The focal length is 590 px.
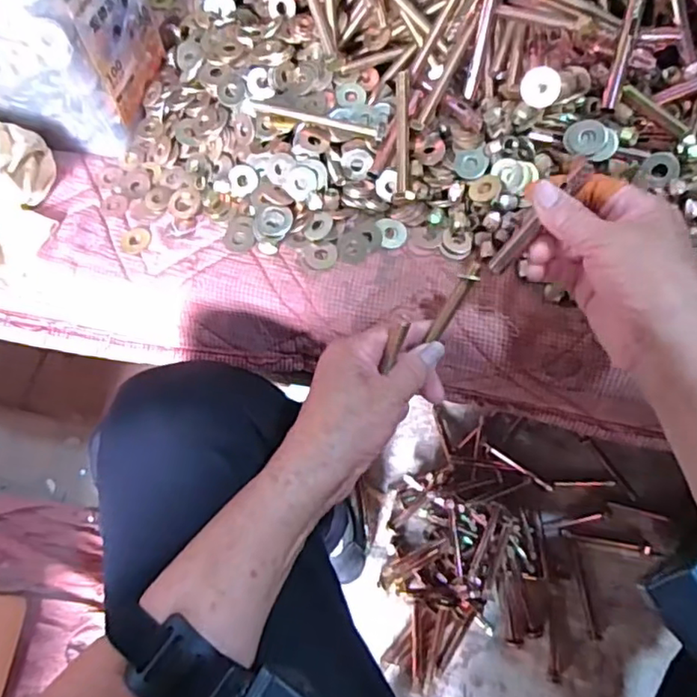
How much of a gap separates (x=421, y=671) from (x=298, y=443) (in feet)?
1.757

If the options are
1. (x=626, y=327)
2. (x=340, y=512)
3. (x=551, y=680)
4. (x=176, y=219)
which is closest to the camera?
(x=626, y=327)

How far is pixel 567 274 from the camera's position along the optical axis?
1.227 feet

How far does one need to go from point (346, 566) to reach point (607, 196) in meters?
0.565

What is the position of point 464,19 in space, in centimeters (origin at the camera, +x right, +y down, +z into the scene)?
(8.9, -25.6, 43.5)

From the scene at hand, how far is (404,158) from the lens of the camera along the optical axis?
1.446 ft

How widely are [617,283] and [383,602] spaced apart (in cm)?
59.2

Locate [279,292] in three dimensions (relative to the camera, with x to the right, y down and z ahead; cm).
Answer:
(-5.2, -4.4, 44.0)

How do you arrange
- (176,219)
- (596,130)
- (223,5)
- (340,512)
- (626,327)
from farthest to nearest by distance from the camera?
(340,512)
(223,5)
(176,219)
(596,130)
(626,327)

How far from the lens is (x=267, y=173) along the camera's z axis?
1.503 feet

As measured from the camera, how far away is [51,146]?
1.640ft

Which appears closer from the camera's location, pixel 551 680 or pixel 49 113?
pixel 49 113

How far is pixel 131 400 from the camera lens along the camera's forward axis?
376mm

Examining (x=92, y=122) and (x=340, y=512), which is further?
(x=340, y=512)

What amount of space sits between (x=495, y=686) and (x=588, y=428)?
16.90 inches

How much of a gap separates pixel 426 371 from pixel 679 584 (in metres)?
0.173

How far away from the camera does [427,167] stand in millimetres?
451

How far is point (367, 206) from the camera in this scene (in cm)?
45.4

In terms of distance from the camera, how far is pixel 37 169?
1.538 ft

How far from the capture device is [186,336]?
1.594 ft

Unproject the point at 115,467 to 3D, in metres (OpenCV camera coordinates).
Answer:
(-0.142, 0.071, 0.363)

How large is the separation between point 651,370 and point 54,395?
868mm

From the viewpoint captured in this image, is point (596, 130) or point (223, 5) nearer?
point (596, 130)
